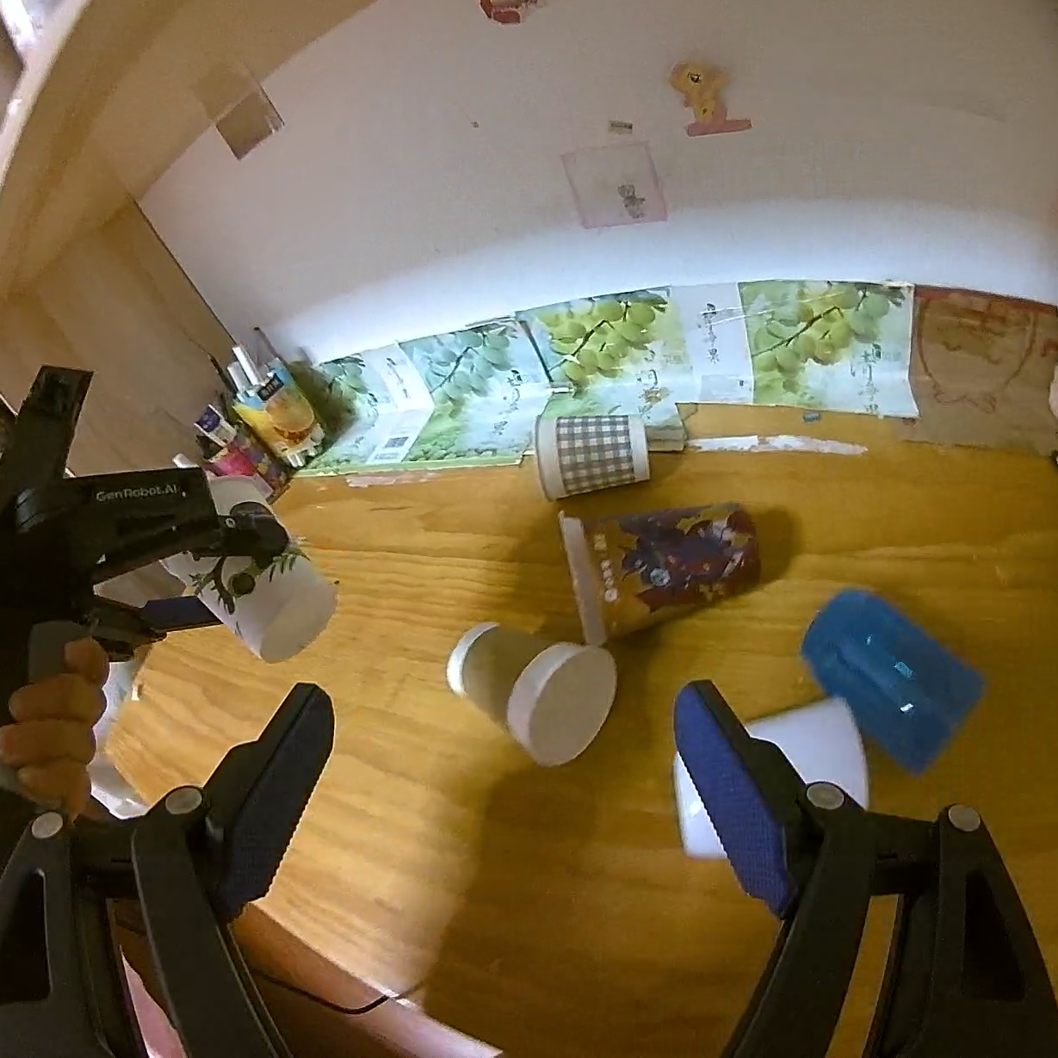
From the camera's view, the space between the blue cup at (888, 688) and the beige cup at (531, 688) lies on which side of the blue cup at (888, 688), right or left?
left
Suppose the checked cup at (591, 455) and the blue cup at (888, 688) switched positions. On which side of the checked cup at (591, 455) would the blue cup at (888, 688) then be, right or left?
left
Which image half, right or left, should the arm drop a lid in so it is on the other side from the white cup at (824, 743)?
left
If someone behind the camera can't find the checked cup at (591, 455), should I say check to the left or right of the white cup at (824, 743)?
left
